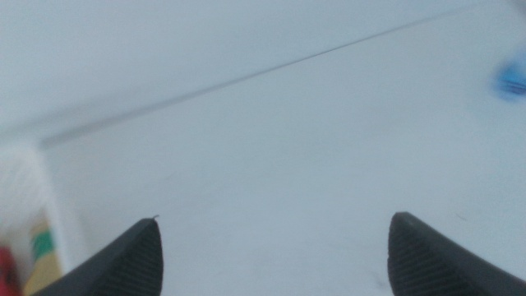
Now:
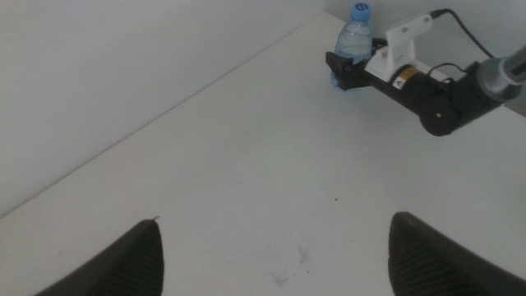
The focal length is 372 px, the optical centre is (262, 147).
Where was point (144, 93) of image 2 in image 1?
[294, 30]
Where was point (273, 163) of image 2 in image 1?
[409, 153]
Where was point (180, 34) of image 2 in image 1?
out of view
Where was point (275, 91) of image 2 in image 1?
[428, 71]
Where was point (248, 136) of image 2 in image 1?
[387, 113]
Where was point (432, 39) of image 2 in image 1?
out of view
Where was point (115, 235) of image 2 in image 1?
[227, 173]
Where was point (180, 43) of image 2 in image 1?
out of view
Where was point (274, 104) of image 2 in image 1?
[424, 85]
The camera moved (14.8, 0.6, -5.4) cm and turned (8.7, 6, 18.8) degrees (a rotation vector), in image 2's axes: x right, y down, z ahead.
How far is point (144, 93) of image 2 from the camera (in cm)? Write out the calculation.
Same point in image 1: (294, 30)
Lens distortion: small
With the camera's turn undone = (294, 30) rotated by (-8.7, -6, -18.8) degrees = (226, 91)
Disparity in x = 226 - 144 = 82 px
Pixels from centre = 226 - 262 = -36 px
Depth = (focal length × move right - pixels from centre × move ahead) / disparity = (372 × 14.8 - (-36) × (-5.4)) / 82 = (5505.6 - 194.4) / 82 = 5311.2 / 82 = 64.8 cm
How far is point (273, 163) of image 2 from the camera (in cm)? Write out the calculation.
Same point in image 1: (409, 153)
Lens distortion: small
With the camera's turn undone = (409, 153) rotated by (-8.7, -6, -18.8) degrees = (370, 168)
Disparity in x = 370 - 273 = 97 px
Pixels from centre = 370 - 262 = 108 px
Depth = (focal length × move right - pixels from centre × move ahead) / disparity = (372 × 14.8 - 108 × (-5.4)) / 97 = (5505.6 - (-583.2)) / 97 = 6088.8 / 97 = 62.8 cm
